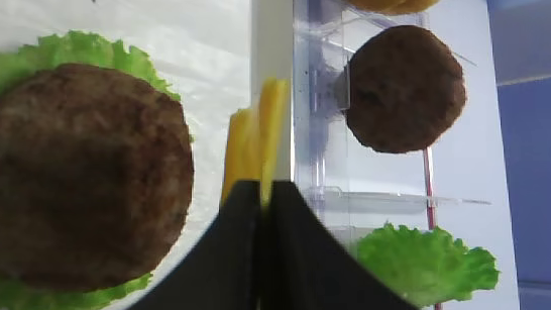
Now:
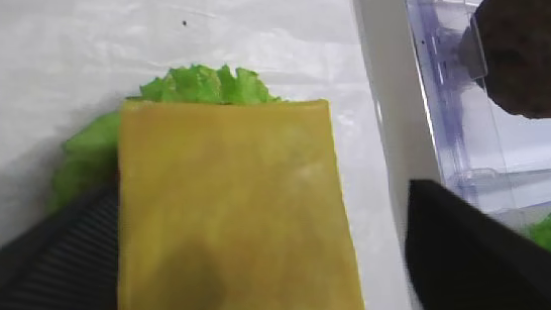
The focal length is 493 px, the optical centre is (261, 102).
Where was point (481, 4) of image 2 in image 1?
[357, 52]
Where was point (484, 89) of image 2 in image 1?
[345, 119]
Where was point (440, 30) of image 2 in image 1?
[322, 66]
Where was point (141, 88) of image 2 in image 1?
[39, 39]
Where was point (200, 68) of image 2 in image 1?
[97, 37]
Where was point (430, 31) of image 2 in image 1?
[313, 65]
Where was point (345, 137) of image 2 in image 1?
[219, 133]
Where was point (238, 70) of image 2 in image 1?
[131, 47]
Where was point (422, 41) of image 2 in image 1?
[305, 72]
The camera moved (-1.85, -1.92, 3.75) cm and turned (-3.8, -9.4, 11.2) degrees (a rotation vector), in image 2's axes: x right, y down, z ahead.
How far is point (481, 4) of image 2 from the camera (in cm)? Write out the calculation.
Match in image 1: (357, 52)
Lens distortion: small
Corrected for the turn = (357, 52) rotated by (3.8, 9.4, -11.2) degrees = (430, -11)
Parallax in x = 430 - 481 = -51 px
Pixels from centre = 430 - 261 = 169 px
Depth = (focal length × move right - pixels from centre × move ahead) / parallax = (493 × (-1.85) - 169 × 3.75) / (-51) = (-912.05 - 633.75) / (-51) = -1545.8 / (-51) = 30.3 cm
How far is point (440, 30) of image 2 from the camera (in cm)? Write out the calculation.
Match in image 1: (322, 66)
Lens distortion: small
Corrected for the turn = (322, 66) rotated by (3.8, 9.4, -11.2) degrees = (395, 12)
Parallax in x = 395 - 440 = -45 px
Pixels from centre = 395 - 261 = 134 px
Depth = (focal length × move right - pixels from centre × move ahead) / parallax = (493 × (-1.85) - 134 × 3.75) / (-45) = (-912.05 - 502.5) / (-45) = -1414.55 / (-45) = 31.4 cm
